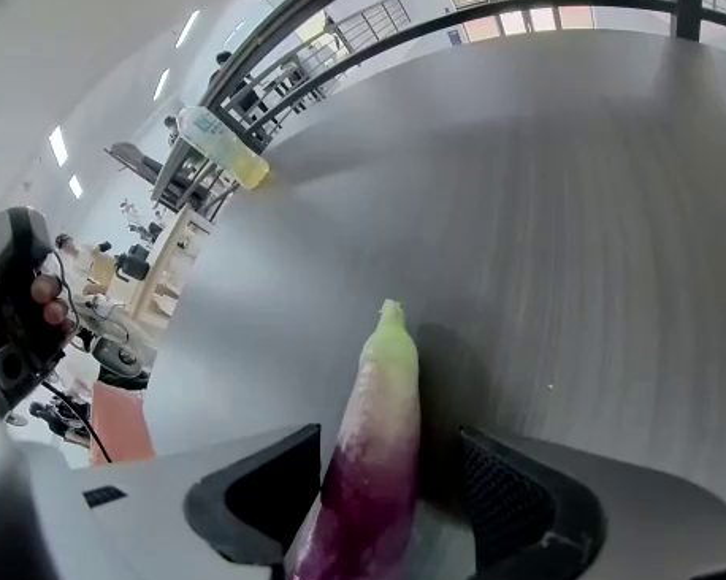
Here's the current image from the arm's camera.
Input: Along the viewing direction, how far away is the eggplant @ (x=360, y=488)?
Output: 0.066 metres.
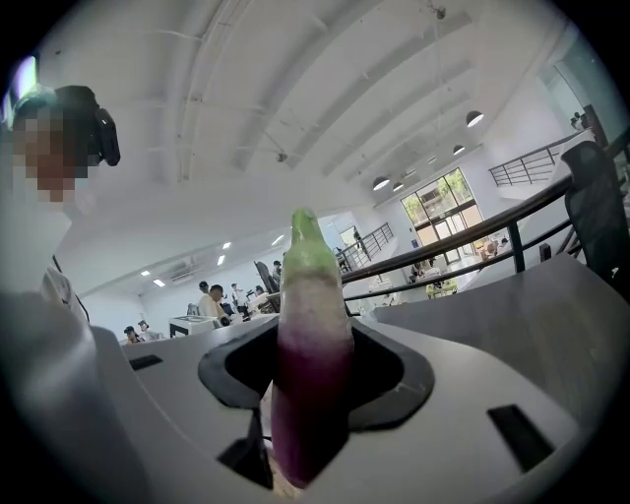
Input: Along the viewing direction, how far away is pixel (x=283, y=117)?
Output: 2.163 metres.
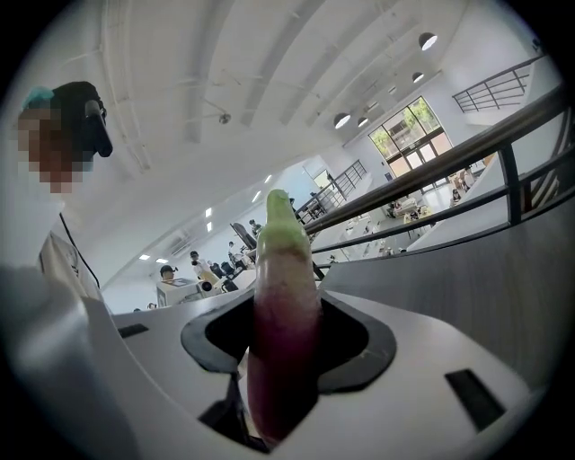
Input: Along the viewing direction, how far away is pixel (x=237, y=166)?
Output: 2.769 metres.
